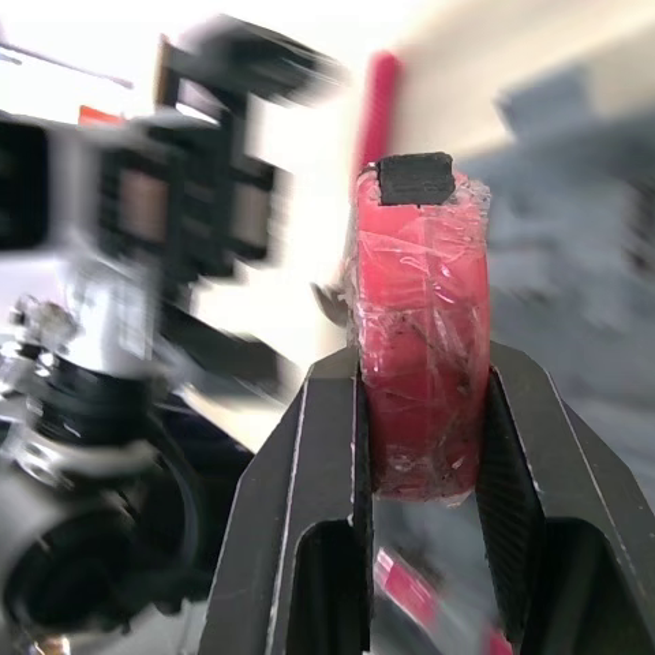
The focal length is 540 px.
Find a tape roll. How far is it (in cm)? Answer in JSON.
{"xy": [416, 328], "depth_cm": 7.1}
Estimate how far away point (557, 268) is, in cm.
20.7
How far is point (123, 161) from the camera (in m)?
0.174
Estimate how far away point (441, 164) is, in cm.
8.3
